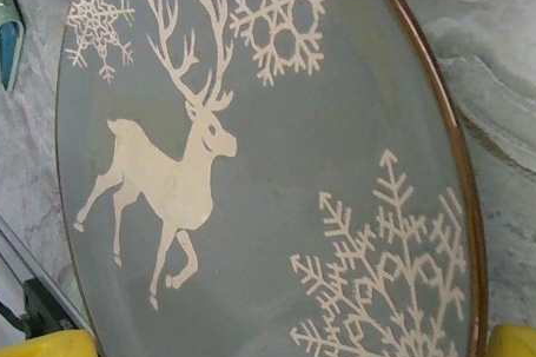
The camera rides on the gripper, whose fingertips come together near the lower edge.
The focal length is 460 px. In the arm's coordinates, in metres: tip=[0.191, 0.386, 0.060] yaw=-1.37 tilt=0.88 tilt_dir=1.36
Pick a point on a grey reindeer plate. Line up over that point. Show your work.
Grey reindeer plate: at (271, 213)
Where the gripper would land: (379, 308)
Gap right in the picture ≈ -0.041 m
Gap up in the picture ≈ 0.018 m
Picture right, in the arm's axes = (cos(yaw), sin(yaw)) = (cos(-1.37), sin(-1.37)) = (0.199, -0.980)
Picture up, in the arm's axes = (-sin(yaw), cos(yaw)) = (0.980, 0.199)
Move = gap right × picture right + gap up × picture up = -0.041 × (0.199, -0.980) + 0.018 × (0.980, 0.199) = (0.009, 0.044) m
Target = tip + move = (0.191, 0.386) + (0.009, 0.044) = (0.200, 0.430) m
Length of the move = √(0.009² + 0.044²) = 0.045 m
Already lined up (within 0.02 m)? 0.045 ≥ 0.02, so no
